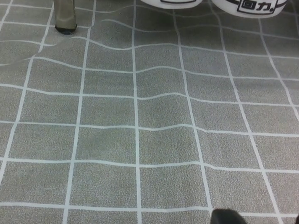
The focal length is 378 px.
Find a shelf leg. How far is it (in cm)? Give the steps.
Position in the image: (64, 10)
Opposite edges: (54, 12), (75, 10)
Size in the image = sqrt((75 - 54)^2 + (12 - 10)^2) = 21 px
True size: about 2.3 cm
Distance = focal length * true size / size in the image = 378 * 2.3 / 21 = 41.4 cm
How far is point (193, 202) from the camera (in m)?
0.275
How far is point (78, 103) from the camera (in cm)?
34.1
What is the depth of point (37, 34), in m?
0.435
